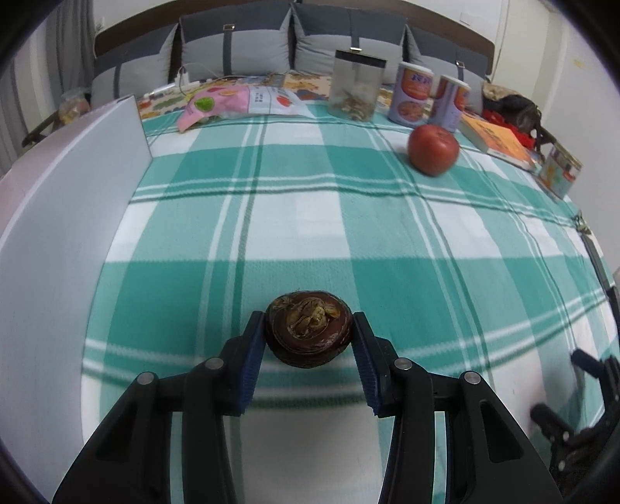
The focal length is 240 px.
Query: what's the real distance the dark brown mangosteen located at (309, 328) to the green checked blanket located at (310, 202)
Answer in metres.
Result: Around 0.135 metres, point to point.
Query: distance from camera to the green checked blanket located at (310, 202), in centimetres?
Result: 20.9 centimetres from the camera.
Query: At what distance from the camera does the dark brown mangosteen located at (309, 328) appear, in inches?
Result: 3.9 inches or so.
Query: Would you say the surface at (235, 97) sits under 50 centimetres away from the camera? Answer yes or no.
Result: Yes.
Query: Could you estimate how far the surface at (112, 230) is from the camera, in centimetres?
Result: I'd estimate 17.1 centimetres.
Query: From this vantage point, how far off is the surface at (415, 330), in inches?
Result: 5.6 inches, roughly.
